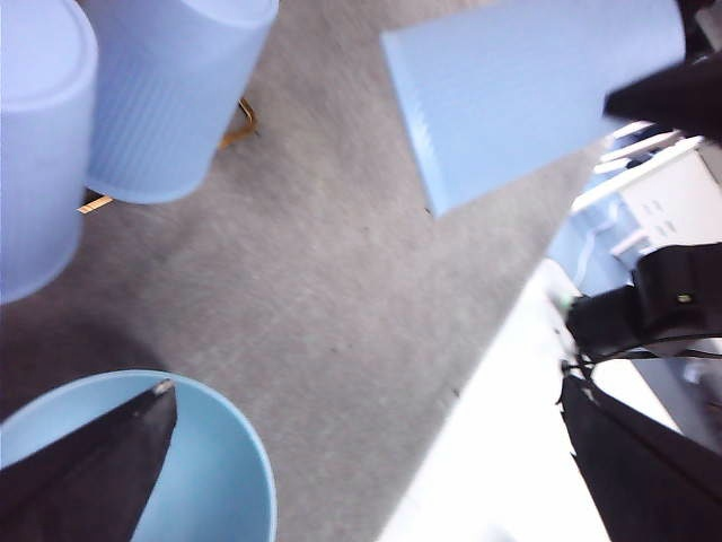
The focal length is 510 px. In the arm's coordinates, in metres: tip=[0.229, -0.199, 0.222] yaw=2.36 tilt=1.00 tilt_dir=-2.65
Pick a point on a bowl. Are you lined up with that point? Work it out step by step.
Bowl: at (213, 474)
Where the gripper would land if it went straight down: (225, 505)
Error right in the picture ≈ -0.008 m
Error up in the picture ≈ 0.015 m
Picture right, in the arm's axes = (cos(yaw), sin(yaw)) = (cos(2.36), sin(2.36)) = (-0.710, 0.704)
Picture up, in the arm's axes = (-sin(yaw), cos(yaw)) = (-0.704, -0.710)
Move = error right * picture right + error up * picture up = -0.008 * (-0.710, 0.704) + 0.015 * (-0.704, -0.710) = (-0.005, -0.016) m
New position = tip + move = (0.229, -0.199) + (-0.005, -0.016) = (0.224, -0.215) m
Length of the move = sqrt((-0.005)^2 + (-0.016)^2) = 0.017 m
Lined up (within 0.02 m)? 0.017 < 0.02, so yes
